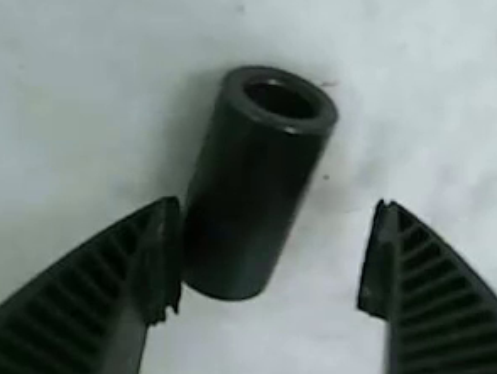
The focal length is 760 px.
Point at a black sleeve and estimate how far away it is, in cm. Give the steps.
Pixel: (256, 178)
Opposite edges: (200, 291), (290, 74)
Size in the image = √((290 − 200)² + (291 − 74)²) = 235 px
Physical size ≈ 4.2 cm
Depth = focal length × physical size ÷ size in the image = 760 × 4.2 ÷ 235 = 13.6 cm
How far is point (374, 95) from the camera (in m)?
0.134
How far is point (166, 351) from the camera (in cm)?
15.8
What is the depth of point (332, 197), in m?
0.143
